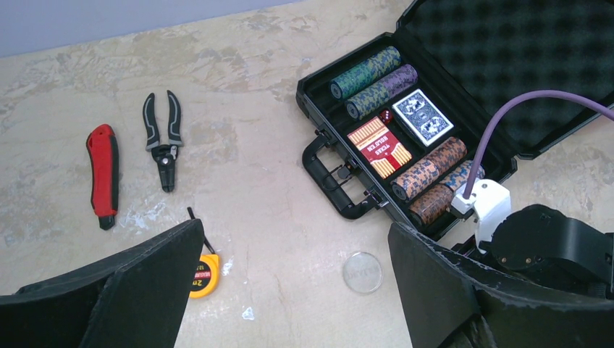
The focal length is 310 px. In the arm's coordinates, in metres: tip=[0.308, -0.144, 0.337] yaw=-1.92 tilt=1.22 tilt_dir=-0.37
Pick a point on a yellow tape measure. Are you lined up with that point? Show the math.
Yellow tape measure: pixel (208, 268)
Going straight down, the gripper lands at: (286, 276)
Offset right in the picture ≈ -0.108 m
Offset up in the picture ≈ 0.007 m
Picture right, in the arm's axes = (cos(yaw), sin(yaw)) = (cos(-1.92), sin(-1.92)) = (-0.342, -0.940)
Picture up, in the arm's axes = (-sin(yaw), cos(yaw)) = (0.940, -0.342)
Move = offset right * picture right + offset up * picture up = -0.108 * (-0.342, -0.940) + 0.007 * (0.940, -0.342) = (0.044, 0.099) m
Goal = tip + move = (0.308, -0.144) + (0.044, 0.099) = (0.352, -0.045) m
Distance to move = sqrt(0.044^2 + 0.099^2) = 0.108 m
Lined up (within 0.02 m)? 0.108 >= 0.02, so no
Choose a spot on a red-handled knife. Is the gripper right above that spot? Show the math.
Red-handled knife: pixel (101, 144)
Going straight down, the gripper lands at: (286, 276)
Offset right in the picture ≈ -0.287 m
Offset up in the picture ≈ 0.182 m
Picture right, in the arm's axes = (cos(yaw), sin(yaw)) = (cos(-1.92), sin(-1.92)) = (-0.342, -0.940)
Picture up, in the arm's axes = (-sin(yaw), cos(yaw)) = (0.940, -0.342)
Move = offset right * picture right + offset up * picture up = -0.287 * (-0.342, -0.940) + 0.182 * (0.940, -0.342) = (0.269, 0.208) m
Goal = tip + move = (0.308, -0.144) + (0.269, 0.208) = (0.577, 0.064) m
Distance to move = sqrt(0.269^2 + 0.208^2) = 0.340 m
Lined up (within 0.02 m)? 0.340 >= 0.02, so no
